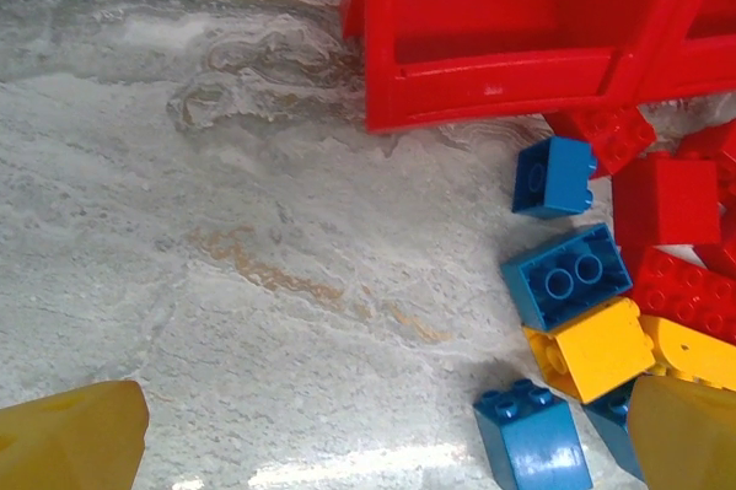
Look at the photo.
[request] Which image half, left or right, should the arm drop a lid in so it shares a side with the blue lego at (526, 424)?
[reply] right
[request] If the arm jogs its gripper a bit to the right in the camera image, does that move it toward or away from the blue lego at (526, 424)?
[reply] toward
